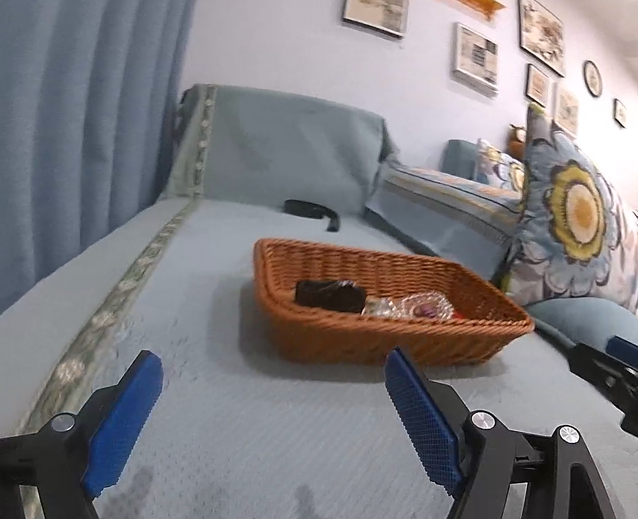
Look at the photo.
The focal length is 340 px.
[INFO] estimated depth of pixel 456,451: 6.5 cm
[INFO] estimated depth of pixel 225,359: 26.1 cm
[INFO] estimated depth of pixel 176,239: 55.6 cm
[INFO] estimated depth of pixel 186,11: 98.6 cm
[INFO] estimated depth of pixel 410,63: 134.0 cm
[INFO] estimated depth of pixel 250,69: 121.2 cm
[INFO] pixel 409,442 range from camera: 20.6 cm
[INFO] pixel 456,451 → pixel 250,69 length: 145.0 cm
